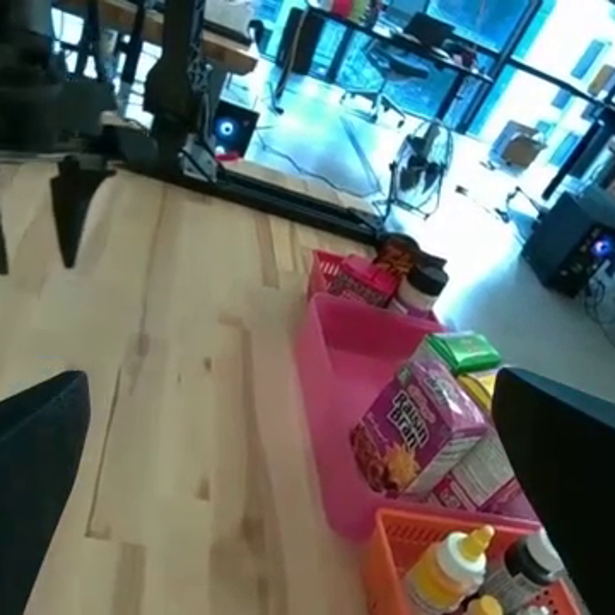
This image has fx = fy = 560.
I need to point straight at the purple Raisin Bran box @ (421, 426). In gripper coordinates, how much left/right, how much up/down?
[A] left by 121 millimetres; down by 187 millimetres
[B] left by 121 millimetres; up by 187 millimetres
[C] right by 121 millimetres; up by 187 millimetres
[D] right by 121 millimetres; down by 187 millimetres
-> D
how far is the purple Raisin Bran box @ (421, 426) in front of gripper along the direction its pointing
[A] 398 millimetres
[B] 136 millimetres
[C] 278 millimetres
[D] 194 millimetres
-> C
